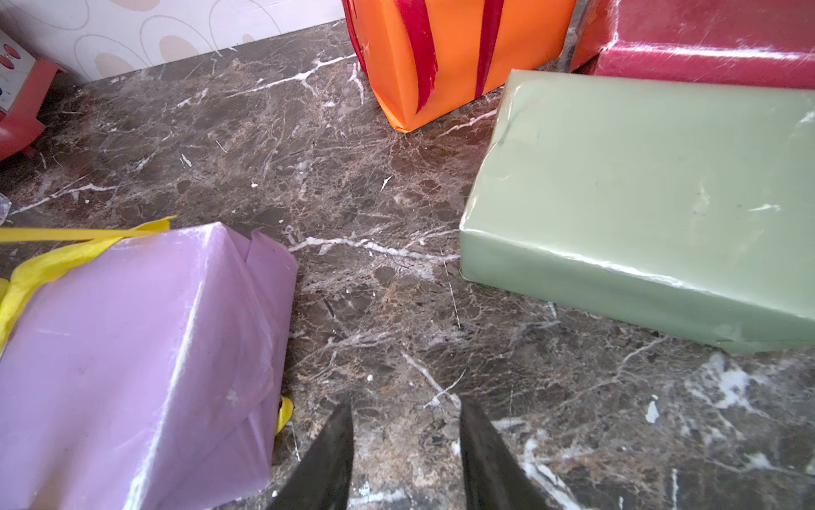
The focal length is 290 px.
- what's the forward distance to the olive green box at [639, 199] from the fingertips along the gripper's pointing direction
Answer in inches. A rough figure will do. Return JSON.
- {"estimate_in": 3}
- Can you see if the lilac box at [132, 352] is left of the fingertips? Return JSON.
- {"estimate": true}
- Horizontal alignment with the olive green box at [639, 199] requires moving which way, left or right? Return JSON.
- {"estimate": "right"}
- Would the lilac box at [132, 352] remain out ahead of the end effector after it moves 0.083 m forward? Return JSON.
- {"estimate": false}
